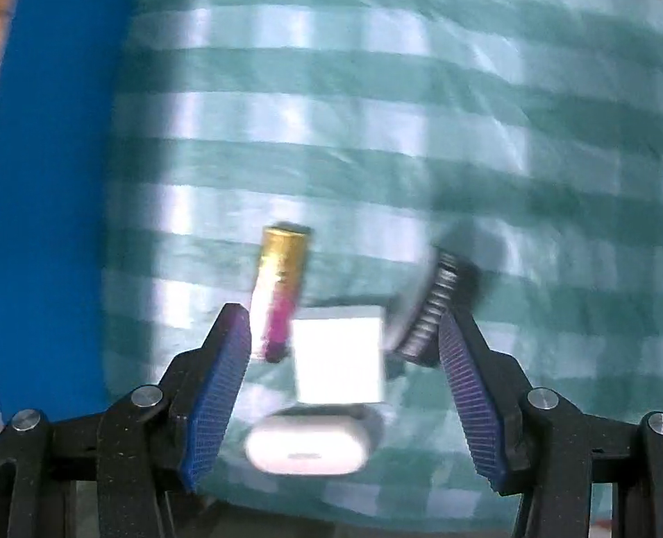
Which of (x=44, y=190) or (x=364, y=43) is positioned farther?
(x=364, y=43)

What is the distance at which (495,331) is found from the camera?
24.1 centimetres

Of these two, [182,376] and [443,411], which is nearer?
[182,376]

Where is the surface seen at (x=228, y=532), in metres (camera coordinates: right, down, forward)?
(-0.080, 0.210, 0.284)

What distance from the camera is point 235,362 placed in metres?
0.10

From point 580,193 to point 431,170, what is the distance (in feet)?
0.31

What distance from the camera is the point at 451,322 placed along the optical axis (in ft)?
0.36

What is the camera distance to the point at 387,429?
25.8cm

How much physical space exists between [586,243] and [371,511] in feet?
0.75

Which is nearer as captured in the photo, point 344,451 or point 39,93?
point 39,93

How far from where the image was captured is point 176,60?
24.0cm

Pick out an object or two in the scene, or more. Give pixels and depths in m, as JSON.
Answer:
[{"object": "small white cube-shaped block", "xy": [337, 359], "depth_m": 0.227}, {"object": "white rounded oblong case", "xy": [309, 441], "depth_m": 0.239}, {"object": "gold-and-pink cylindrical battery", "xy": [279, 290], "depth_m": 0.244}]

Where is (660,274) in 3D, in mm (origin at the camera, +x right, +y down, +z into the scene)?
(214, 12, 221)

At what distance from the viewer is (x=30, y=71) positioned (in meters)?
0.16

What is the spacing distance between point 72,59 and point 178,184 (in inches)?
4.12

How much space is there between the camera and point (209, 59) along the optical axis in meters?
0.24

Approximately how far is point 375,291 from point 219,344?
0.16 m

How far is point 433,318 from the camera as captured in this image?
18.6 centimetres
